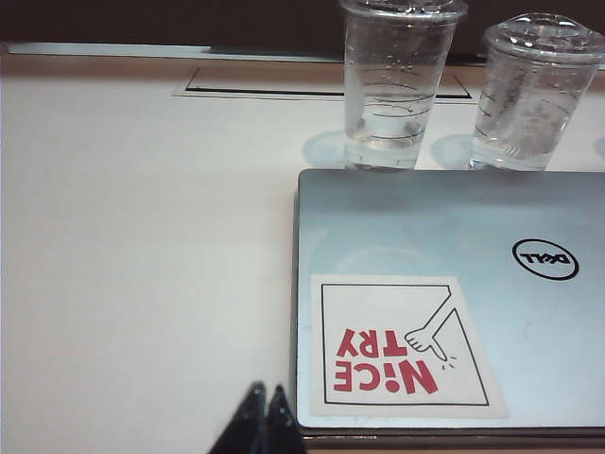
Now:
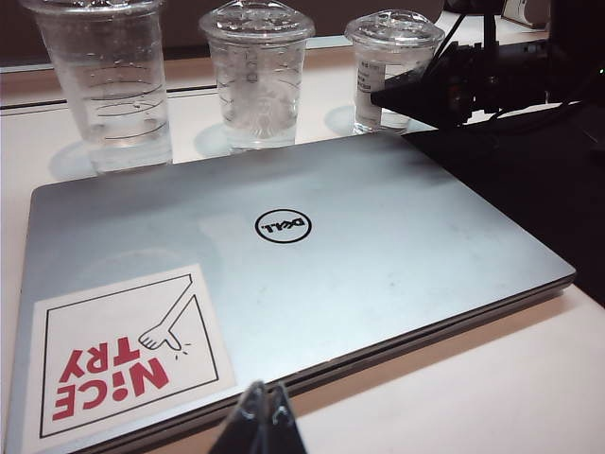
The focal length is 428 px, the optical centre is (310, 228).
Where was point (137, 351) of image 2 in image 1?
[404, 348]
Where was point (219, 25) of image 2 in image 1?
[513, 39]
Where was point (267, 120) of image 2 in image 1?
[530, 141]
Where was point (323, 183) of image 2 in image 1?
[587, 221]
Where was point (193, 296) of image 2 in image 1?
[453, 309]
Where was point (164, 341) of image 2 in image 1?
[430, 347]
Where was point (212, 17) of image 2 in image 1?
[499, 29]
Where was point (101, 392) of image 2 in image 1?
[375, 378]
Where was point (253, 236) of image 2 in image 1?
[512, 262]
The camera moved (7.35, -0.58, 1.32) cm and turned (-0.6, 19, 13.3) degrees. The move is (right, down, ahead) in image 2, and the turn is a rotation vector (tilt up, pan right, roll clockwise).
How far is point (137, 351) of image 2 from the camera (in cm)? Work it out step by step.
Match in image 1: (404, 348)
Lens distortion: small
With the camera's turn undone = (404, 348) rotated by (0.6, -19, -13.3) degrees = (285, 332)
Disparity in x = 285 - 137 = 148 px
Pixels from centre = 285 - 310 = -25 px
Depth = (focal length × move right - pixels from centre × move ahead) / disparity = (428 × 7.35 - (-25) × 1.32) / 148 = (3145.8 - (-33)) / 148 = 3178.8 / 148 = 21.5 cm
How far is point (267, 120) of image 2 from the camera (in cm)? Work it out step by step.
Match in image 1: (530, 141)
Lens distortion: small
With the camera's turn undone = (530, 141) rotated by (0.6, -19, -13.3) degrees = (350, 116)
Disparity in x = 350 - 267 = 83 px
Pixels from centre = 350 - 310 = 40 px
Depth = (focal length × move right - pixels from centre × move ahead) / disparity = (428 × 7.35 - 40 × 1.32) / 83 = (3145.8 - 52.8) / 83 = 3093 / 83 = 37.3 cm
